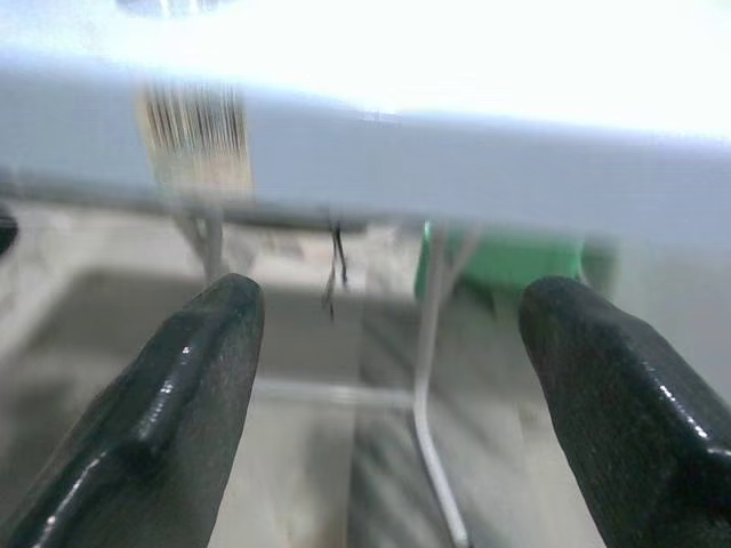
Prompt: Calculate the distance from the barcode sticker seen at (194, 138) to the surface at (540, 517). Give it in m.
Response: 0.887

Prompt: From where this photo was taken, how far away is the barcode sticker seen at (194, 138) in m?
Response: 0.140

Prompt: Give me the range from the camera to the surface at (575, 359). Give it in m.
Response: 0.078

Prompt: What distance separates the surface at (362, 434) from the camera in m?
Response: 0.886

Prompt: Estimate the extra distance from the camera to the surface at (540, 517) compared with the surface at (241, 103). Give it in m.
Response: 0.667

Prompt: Which of the surface at (332, 432) and the surface at (59, 114) is at the greater distance from the camera?
Response: surface at (332, 432)

Prompt: The surface at (581, 370): less than 0.16 m from camera?
Response: yes

